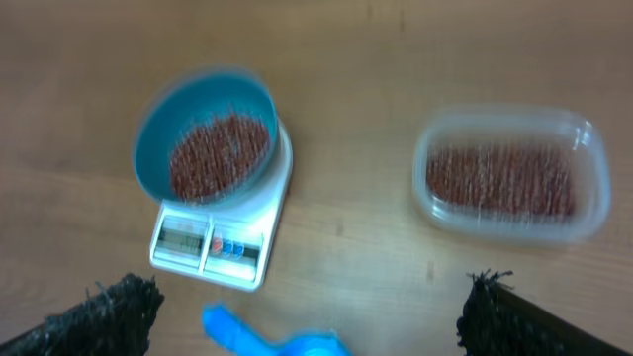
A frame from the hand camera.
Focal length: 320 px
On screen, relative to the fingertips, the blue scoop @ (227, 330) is lower.
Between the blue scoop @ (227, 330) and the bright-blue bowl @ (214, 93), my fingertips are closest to the blue scoop.
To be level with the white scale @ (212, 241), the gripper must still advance 247 mm.
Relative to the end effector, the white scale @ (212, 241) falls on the left.
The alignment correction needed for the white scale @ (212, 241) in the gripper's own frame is 125 mm to the left and 162 mm down.
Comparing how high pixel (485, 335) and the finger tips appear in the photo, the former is lower.
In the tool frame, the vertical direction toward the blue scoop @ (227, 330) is down.
